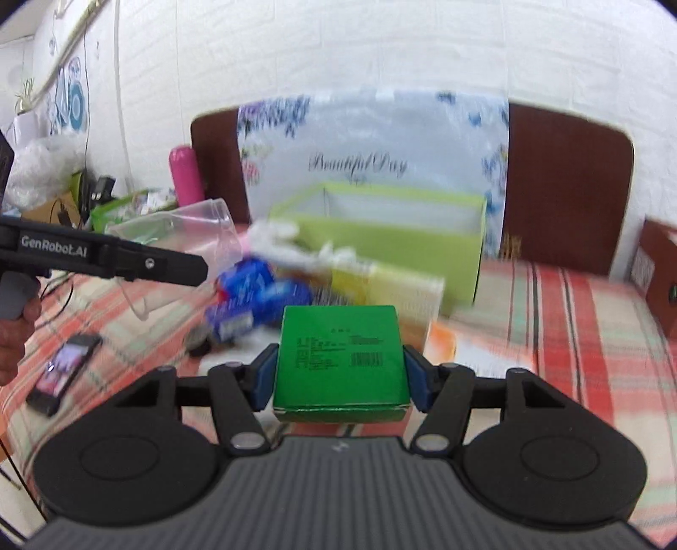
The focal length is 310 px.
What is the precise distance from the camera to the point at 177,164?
1.878 feet

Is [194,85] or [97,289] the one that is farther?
[194,85]

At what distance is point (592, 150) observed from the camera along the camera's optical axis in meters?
0.31

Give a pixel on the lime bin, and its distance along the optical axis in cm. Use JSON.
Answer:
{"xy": [381, 229], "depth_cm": 34.5}

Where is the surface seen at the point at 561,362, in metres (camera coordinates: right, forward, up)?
(0.228, 0.256, -0.092)

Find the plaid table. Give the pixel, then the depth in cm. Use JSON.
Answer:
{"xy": [572, 305], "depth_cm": 32.1}

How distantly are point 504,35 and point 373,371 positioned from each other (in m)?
0.48

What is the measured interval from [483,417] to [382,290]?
15.6cm

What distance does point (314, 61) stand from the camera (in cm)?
44.9

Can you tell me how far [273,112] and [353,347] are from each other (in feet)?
1.66

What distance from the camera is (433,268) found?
340mm

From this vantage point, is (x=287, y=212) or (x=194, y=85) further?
(x=194, y=85)

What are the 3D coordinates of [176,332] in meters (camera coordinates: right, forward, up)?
(-0.200, 0.346, -0.072)

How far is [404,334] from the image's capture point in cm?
29.3

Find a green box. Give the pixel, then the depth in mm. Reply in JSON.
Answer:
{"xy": [341, 360], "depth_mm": 124}

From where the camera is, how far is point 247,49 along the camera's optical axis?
48.0 centimetres

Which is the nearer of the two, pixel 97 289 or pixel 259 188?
pixel 97 289

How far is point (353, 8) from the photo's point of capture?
0.37 m

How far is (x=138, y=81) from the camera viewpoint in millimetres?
627

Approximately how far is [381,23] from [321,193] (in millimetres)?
312
